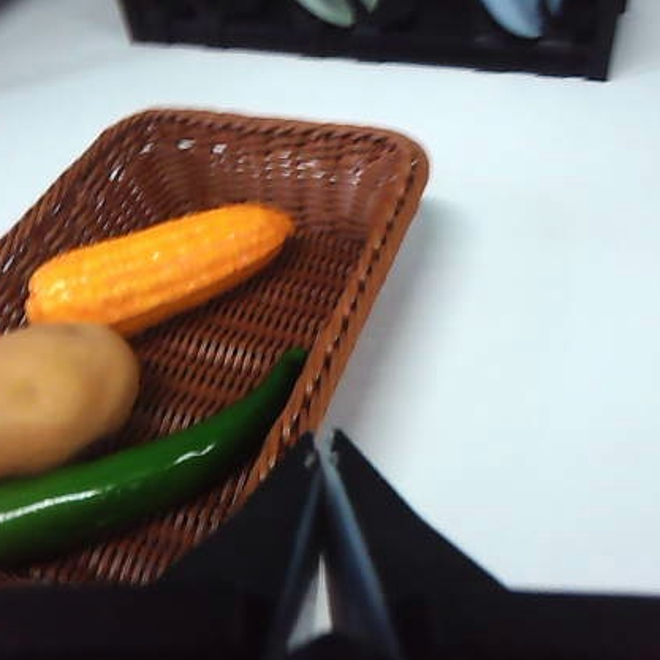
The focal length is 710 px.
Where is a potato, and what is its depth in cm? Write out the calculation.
Pixel: (27, 394)
Edge pixels: (6, 334), (43, 470)
Size in the image = √((43 − 6)² + (470 − 334)²) = 141 px
True size ≈ 6.0 cm
Distance from the camera = focal length × true size / size in the image = 710 × 6.0 / 141 = 30.2 cm
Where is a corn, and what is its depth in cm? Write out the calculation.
Pixel: (128, 282)
Edge pixels: (26, 315), (290, 235)
Size in the image = √((290 − 26)² + (315 − 235)²) = 276 px
True size ≈ 13.8 cm
Distance from the camera = focal length × true size / size in the image = 710 × 13.8 / 276 = 35.5 cm
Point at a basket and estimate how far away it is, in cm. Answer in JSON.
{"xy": [347, 181], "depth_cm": 40.6}
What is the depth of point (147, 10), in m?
0.645
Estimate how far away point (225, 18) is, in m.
0.632
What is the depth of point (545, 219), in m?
0.429
